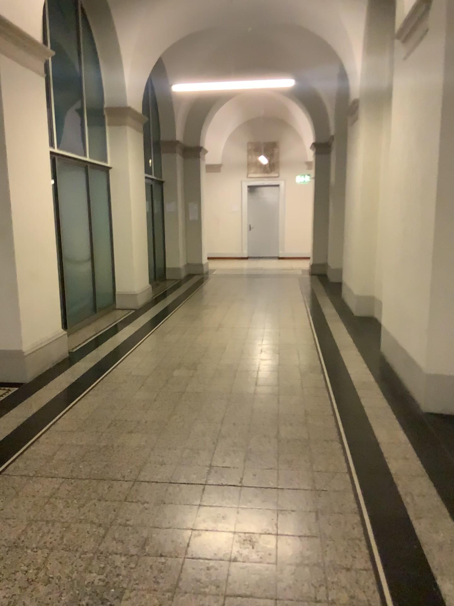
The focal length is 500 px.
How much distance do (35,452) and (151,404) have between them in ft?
3.23

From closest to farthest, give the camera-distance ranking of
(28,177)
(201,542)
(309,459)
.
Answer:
(201,542) < (309,459) < (28,177)

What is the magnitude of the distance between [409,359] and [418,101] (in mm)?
2020

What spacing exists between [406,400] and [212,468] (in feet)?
5.83

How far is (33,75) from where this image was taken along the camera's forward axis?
4.46 metres

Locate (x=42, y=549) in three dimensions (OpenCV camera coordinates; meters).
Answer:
(-0.82, 1.13, 2.24)

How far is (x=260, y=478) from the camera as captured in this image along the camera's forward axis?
280 cm

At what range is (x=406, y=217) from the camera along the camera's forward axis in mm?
4113

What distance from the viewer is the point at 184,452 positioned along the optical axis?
312 centimetres

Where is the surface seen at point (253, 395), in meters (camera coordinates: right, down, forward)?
(0.22, 0.80, 4.06)

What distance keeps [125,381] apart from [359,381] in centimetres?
204

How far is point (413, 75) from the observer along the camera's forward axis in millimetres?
3898

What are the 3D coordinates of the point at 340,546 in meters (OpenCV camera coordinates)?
(0.51, 1.11, 2.22)

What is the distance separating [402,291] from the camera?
422 centimetres

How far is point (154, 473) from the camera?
287 centimetres

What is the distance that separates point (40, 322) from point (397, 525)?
3686mm

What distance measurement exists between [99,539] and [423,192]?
314cm

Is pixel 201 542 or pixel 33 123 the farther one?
pixel 33 123

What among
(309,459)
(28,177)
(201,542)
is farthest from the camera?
(28,177)

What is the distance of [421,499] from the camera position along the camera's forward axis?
101 inches

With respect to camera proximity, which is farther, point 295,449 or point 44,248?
point 44,248

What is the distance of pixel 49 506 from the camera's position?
256 cm
